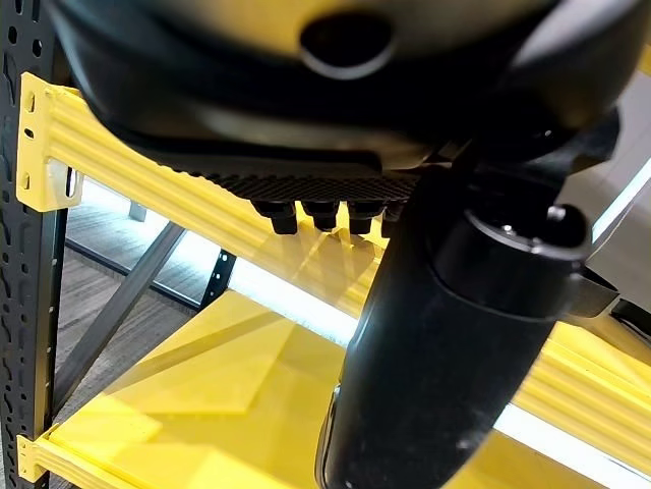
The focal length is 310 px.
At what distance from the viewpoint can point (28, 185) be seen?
0.869 feet

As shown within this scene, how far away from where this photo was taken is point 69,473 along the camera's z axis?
1.316 feet

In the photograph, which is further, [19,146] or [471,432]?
[19,146]

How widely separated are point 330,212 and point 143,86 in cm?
10.8

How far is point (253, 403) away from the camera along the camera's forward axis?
520mm

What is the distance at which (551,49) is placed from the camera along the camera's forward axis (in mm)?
43

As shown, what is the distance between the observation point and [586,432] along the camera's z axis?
8.50 inches

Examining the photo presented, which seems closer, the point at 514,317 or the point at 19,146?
the point at 514,317

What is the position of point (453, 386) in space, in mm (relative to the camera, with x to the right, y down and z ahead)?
(26, 29, 71)

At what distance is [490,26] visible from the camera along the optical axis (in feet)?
0.135

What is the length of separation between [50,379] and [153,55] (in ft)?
1.717

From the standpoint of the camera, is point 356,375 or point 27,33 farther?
point 27,33

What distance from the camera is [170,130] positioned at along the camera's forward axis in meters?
0.055

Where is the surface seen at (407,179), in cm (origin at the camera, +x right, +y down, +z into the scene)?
(1.6, -1.9, 7.4)

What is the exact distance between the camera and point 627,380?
0.708 feet

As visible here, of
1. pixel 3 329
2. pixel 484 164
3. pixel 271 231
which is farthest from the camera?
pixel 3 329

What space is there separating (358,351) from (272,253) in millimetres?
144

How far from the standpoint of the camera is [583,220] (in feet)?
0.202

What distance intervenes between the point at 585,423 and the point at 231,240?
0.277 metres

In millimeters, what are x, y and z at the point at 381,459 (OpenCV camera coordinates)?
(11, 55, 85)

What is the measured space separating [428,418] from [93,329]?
0.582 m

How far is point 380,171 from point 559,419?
24.5 cm

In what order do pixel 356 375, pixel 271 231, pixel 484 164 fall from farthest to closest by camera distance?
1. pixel 271 231
2. pixel 356 375
3. pixel 484 164
